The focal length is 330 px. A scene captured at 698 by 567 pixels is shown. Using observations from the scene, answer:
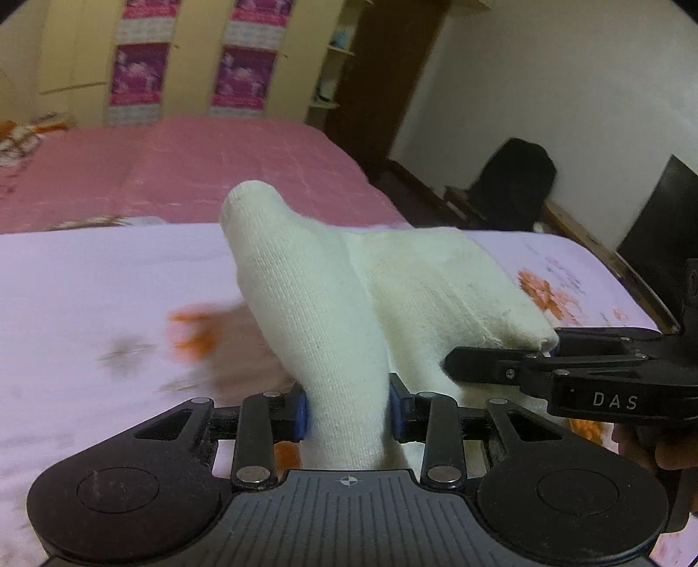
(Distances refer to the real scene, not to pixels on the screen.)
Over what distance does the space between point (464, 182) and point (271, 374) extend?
2.81 m

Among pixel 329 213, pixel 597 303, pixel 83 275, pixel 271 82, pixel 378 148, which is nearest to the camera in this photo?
pixel 83 275

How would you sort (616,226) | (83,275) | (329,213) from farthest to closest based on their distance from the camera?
1. (616,226)
2. (329,213)
3. (83,275)

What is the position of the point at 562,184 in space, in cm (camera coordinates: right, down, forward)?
(149.6, -83.6, 181.2)

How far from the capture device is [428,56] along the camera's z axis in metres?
2.47

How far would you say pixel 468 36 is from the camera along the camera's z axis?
210.7 cm

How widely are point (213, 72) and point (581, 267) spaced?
7.427 ft

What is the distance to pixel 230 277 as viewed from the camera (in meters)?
0.33

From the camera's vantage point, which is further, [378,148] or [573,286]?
[378,148]

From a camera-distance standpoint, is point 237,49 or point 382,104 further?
point 382,104

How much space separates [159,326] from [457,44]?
3.40 metres

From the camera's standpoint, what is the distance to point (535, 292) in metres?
0.55

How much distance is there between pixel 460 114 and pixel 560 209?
1291 mm

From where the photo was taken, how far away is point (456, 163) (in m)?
2.65

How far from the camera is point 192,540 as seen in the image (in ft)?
0.15

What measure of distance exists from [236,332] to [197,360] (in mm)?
48

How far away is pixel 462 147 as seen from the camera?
100.16 inches

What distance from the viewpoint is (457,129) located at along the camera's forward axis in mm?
2541

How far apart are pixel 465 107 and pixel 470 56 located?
0.54m

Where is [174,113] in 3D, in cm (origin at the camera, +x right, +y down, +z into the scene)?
(-116.8, -128.1, 168.9)

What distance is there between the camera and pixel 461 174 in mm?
2615

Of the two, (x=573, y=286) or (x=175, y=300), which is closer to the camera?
(x=175, y=300)

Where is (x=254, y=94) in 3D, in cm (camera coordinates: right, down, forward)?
(-65.0, -144.8, 185.4)
